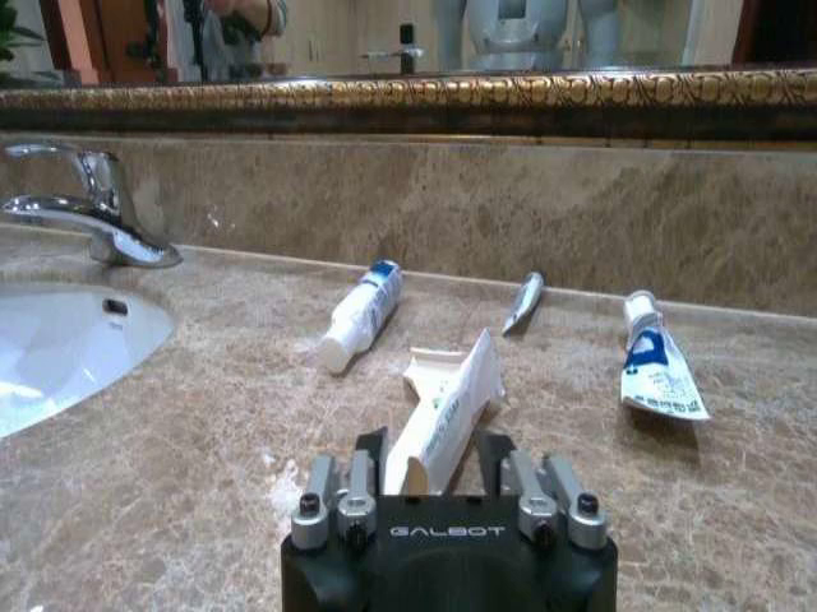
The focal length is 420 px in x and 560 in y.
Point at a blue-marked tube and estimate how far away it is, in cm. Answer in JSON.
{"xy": [658, 369], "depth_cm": 32.8}
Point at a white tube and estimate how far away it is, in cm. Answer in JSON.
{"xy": [360, 314], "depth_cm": 36.3}
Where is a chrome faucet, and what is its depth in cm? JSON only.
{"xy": [89, 216], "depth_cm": 53.2}
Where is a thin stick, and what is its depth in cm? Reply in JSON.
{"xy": [522, 301], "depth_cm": 41.1}
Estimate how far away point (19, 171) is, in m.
0.701
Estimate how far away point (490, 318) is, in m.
0.432
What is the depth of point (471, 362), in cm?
26.7
